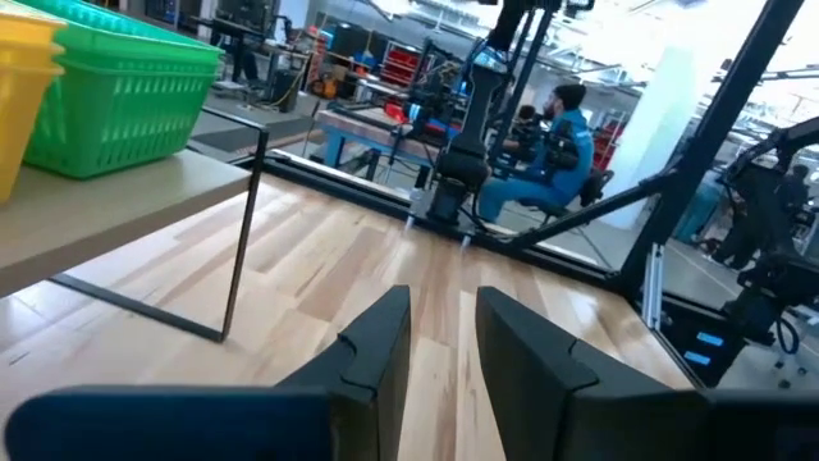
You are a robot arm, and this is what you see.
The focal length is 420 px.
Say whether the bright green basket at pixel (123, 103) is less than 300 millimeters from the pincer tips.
Yes
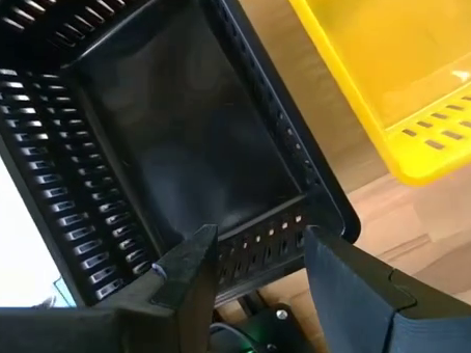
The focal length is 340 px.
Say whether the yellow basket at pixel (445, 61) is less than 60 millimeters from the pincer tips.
No
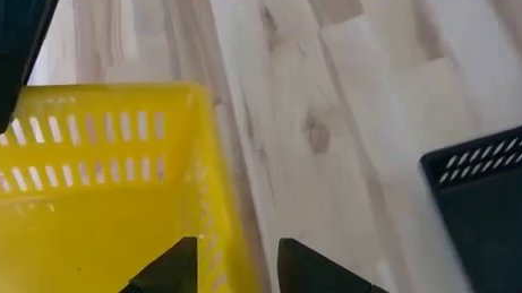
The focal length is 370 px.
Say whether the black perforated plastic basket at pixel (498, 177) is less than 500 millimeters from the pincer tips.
Yes
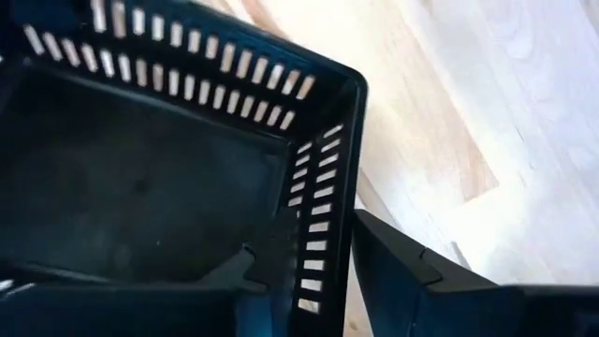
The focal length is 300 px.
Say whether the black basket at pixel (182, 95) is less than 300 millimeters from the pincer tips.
Yes
